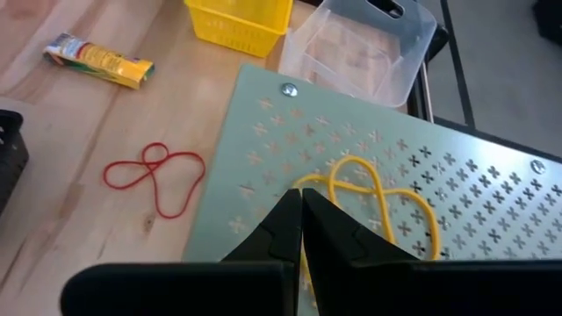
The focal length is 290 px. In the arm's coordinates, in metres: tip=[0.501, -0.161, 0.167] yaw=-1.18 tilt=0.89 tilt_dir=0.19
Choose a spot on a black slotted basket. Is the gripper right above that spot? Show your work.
Black slotted basket: pixel (14, 154)
Where the gripper would land: (245, 267)
Gap right in the picture ≈ -0.185 m
Gap up in the picture ≈ 0.066 m
Picture right, in the arm's axes = (cos(yaw), sin(yaw)) = (cos(-1.18), sin(-1.18)) = (0.381, -0.925)
Picture up, in the arm's axes = (-sin(yaw), cos(yaw)) = (0.925, 0.381)
Move = gap right · picture right + gap up · picture up = -0.185 · (0.381, -0.925) + 0.066 · (0.925, 0.381) = (-0.009, 0.196) m
New position = tip + move = (0.501, -0.161) + (-0.009, 0.196) = (0.492, 0.035) m
Length of the move = √((-0.009)² + 0.196²) = 0.196 m
Lined up (within 0.02 m)? 0.196 ≥ 0.02, so no
